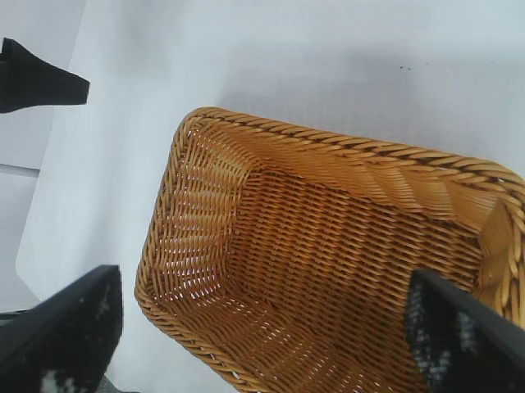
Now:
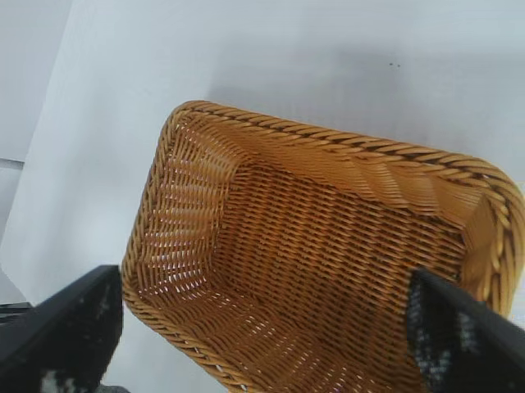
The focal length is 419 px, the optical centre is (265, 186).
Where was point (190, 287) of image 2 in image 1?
[205, 293]
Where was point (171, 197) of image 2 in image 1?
[184, 204]
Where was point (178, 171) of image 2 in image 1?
[191, 177]
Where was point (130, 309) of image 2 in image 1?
[146, 315]
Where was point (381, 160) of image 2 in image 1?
[394, 164]
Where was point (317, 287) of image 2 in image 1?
[331, 293]
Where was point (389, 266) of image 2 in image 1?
[404, 271]
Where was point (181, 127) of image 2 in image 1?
[193, 133]
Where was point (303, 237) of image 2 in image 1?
[316, 243]
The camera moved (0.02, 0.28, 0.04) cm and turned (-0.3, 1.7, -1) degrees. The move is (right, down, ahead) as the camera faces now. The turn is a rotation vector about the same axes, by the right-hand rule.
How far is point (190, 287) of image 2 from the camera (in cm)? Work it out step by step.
Same point in image 1: (205, 293)
Lens distortion: small
With the camera's turn undone = (205, 293) rotated by (0.3, -1.7, 1) degrees = (190, 290)
Disparity in y = 290 - 287 = 3 px, too small to triangulate
Depth by eye: about 39.6 cm
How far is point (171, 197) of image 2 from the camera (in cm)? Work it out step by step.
Same point in image 1: (184, 204)
Lens distortion: small
With the camera's turn undone = (184, 204) rotated by (0.3, -1.7, 1) degrees = (171, 200)
Disparity in y = 200 - 197 = 3 px, too small to triangulate
Depth by eye: about 37.5 cm
